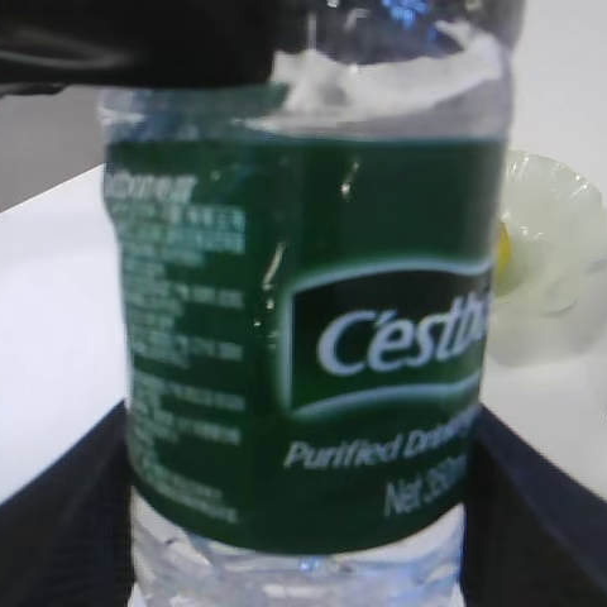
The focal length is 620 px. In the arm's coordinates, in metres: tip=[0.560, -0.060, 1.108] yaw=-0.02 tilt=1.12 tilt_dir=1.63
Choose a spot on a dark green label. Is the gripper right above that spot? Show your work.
Dark green label: pixel (310, 353)
Where the gripper would land: (292, 409)
Offset right in the picture ≈ 0.009 m
Offset up in the picture ≈ -0.017 m (measured in the arm's xy plane; from this camera angle, the point appears above the landing spot)
Picture right, in the arm's axes = (cos(yaw), sin(yaw)) = (cos(-0.02), sin(-0.02)) = (1.000, -0.020)
Picture up, in the arm's axes = (-sin(yaw), cos(yaw)) = (0.020, 1.000)
Move = offset right × picture right + offset up × picture up = 0.009 × (1.000, -0.020) + (-0.017) × (0.020, 1.000) = (0.009, -0.017) m
Target = tip + move = (0.560, -0.060) + (0.009, -0.017) = (0.569, -0.077) m
Distance to move = √(0.009² + (-0.017)²) = 0.019 m
Lined up (within 0.02 m)? 0.019 < 0.02, so yes
